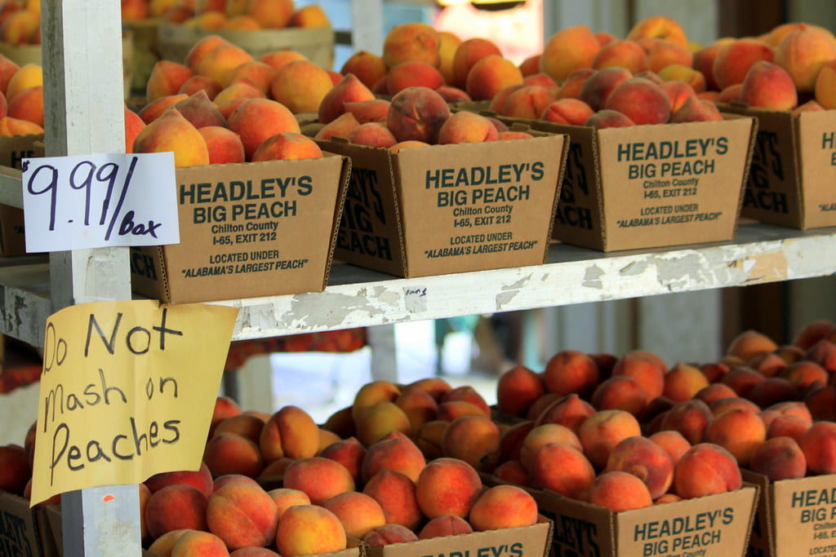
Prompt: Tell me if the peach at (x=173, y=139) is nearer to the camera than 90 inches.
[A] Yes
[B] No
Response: A

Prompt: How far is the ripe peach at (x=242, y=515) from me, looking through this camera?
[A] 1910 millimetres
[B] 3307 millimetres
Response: A

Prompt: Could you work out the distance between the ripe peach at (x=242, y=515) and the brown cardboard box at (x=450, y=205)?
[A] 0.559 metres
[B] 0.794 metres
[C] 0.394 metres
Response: C

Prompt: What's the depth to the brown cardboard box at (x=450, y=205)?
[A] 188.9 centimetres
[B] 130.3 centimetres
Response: A

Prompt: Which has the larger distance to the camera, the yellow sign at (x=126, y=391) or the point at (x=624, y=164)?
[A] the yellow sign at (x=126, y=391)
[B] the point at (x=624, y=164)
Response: B

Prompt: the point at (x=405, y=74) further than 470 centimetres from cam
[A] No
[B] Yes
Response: A

